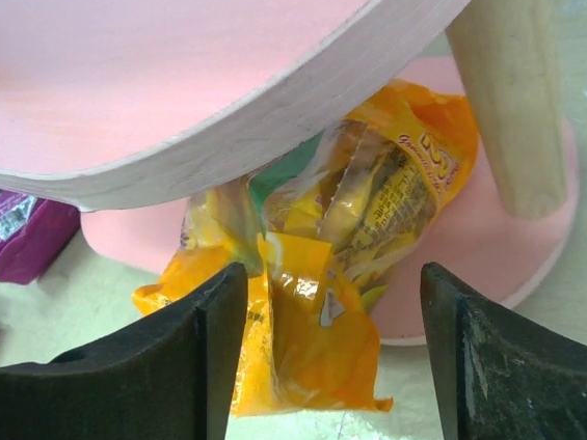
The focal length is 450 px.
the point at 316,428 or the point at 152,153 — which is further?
the point at 316,428

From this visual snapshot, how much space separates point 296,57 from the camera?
0.075 metres

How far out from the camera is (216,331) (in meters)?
0.113

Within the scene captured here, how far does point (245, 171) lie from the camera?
0.296ft

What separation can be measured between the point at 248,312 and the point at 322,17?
4.18 inches

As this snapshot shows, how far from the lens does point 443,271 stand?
0.129 m

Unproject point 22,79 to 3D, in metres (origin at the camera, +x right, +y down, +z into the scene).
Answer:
(-0.077, -0.040, 0.137)

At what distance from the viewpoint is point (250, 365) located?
0.151 m

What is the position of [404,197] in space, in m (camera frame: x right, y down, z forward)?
(0.041, -0.008, 0.164)

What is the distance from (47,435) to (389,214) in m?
0.126

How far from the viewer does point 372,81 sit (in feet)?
0.261

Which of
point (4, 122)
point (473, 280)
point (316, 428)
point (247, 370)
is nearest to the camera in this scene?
point (4, 122)

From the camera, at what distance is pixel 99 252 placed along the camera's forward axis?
14.56 inches

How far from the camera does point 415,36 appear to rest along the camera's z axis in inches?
3.05

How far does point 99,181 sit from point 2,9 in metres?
0.138

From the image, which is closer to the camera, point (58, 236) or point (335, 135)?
point (335, 135)

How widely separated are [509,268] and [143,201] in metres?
0.166

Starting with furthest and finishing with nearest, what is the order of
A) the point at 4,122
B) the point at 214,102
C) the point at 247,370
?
the point at 247,370 > the point at 4,122 > the point at 214,102

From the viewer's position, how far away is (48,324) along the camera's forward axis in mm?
412

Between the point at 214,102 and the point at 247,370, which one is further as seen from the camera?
the point at 247,370

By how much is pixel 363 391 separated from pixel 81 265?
0.346m

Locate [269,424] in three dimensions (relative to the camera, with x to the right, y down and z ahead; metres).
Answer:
(-0.013, 0.118, 0.259)
